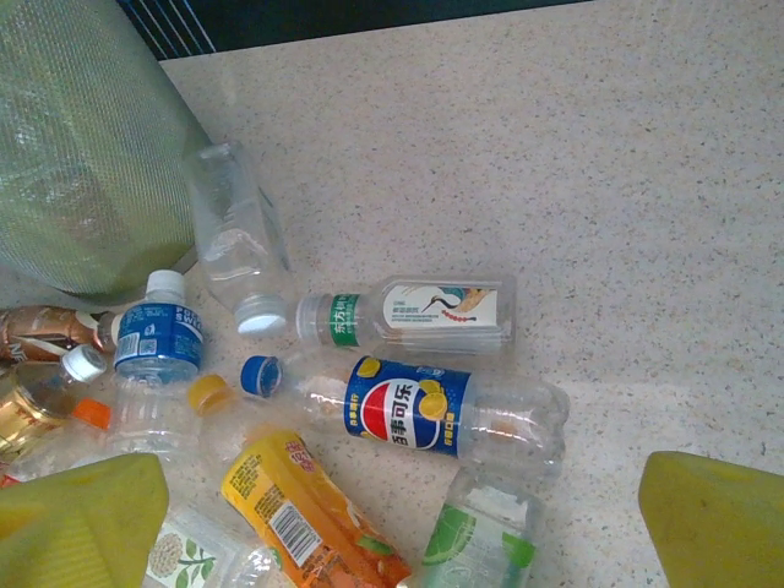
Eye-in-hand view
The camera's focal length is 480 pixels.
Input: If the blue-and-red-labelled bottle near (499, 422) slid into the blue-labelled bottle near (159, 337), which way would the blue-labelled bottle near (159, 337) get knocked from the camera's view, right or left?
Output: left
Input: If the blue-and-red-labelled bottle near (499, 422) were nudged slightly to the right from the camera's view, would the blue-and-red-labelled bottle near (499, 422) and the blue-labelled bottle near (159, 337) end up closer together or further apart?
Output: further apart
